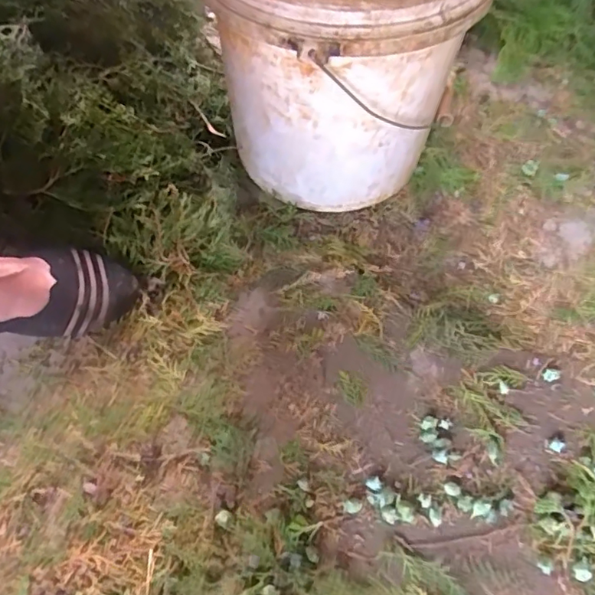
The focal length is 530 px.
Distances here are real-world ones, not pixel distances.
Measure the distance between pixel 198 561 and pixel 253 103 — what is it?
15.42 inches

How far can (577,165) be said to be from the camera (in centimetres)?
63.3

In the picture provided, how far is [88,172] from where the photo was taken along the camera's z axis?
1.715ft

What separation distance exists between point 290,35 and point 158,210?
22.8cm

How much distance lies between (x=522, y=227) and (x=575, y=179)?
0.102 metres

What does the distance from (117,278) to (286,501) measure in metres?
0.250

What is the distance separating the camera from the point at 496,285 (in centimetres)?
55.4

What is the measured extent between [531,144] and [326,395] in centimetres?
41.8

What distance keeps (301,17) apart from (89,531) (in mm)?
425

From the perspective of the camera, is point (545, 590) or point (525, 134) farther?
point (525, 134)

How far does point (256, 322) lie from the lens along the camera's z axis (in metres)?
0.520

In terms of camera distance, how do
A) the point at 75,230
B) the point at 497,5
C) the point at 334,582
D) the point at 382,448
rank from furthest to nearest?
the point at 497,5 → the point at 75,230 → the point at 382,448 → the point at 334,582

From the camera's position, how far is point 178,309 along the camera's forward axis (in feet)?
1.705

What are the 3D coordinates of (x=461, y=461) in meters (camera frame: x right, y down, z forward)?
(0.129, 0.126, 0.449)

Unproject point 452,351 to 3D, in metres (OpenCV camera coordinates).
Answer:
(0.139, 0.045, 0.498)

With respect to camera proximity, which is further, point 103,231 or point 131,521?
point 103,231

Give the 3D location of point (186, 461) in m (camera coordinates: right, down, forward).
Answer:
(-0.093, 0.131, 0.449)

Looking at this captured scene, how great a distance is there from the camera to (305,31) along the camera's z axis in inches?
15.13

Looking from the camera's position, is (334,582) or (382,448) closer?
(334,582)

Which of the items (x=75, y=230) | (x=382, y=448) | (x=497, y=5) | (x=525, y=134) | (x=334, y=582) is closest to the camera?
(x=334, y=582)

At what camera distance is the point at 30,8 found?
53.0cm

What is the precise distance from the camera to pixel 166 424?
0.467 metres

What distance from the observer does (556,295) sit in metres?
0.544
